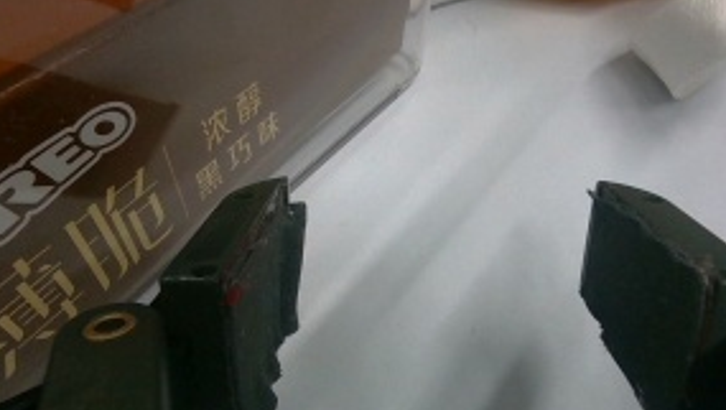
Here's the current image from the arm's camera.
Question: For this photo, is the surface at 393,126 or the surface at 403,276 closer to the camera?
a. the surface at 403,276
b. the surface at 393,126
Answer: a

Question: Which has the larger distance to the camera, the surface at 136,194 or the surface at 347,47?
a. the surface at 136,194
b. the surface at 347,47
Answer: b

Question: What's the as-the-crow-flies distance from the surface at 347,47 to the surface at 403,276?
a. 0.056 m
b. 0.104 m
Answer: a

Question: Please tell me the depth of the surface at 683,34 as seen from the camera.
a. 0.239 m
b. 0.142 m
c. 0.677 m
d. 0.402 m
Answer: b

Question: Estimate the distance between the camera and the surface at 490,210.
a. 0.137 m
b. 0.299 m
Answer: a

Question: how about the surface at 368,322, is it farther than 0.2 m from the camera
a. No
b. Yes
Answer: a

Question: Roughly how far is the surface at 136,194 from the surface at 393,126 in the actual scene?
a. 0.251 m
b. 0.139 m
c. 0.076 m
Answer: c

